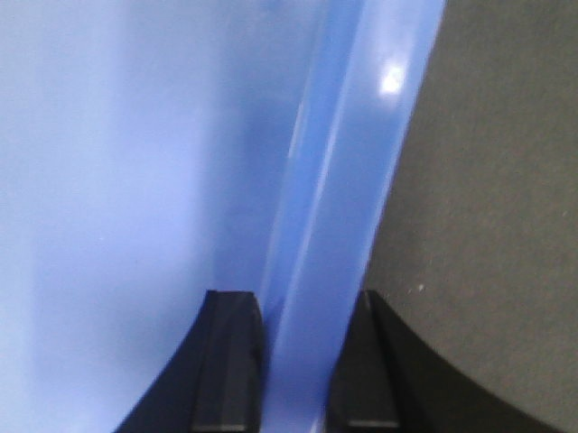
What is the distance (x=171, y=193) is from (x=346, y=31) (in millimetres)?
73

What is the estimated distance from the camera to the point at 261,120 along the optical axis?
14.6 centimetres

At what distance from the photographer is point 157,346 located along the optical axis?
6.27 inches

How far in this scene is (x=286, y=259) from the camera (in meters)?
0.140

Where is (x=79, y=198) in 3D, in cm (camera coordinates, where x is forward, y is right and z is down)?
(14.4, -6.7, -0.1)

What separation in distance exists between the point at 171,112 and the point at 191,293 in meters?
0.062

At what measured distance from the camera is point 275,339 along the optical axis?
0.314ft

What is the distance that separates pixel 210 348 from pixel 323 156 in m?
0.045

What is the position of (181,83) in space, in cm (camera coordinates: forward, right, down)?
(13.9, -3.3, -3.7)

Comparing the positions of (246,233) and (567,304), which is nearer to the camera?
(246,233)

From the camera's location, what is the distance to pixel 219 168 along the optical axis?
0.145 meters

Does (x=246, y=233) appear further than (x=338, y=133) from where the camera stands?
Yes

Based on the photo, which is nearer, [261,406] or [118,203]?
[261,406]

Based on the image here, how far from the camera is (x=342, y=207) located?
9.1 centimetres

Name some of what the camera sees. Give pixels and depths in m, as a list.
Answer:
- tray (136, 180): 0.143 m

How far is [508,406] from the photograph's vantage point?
65 millimetres

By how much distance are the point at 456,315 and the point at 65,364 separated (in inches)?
8.26

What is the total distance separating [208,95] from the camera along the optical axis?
140 millimetres
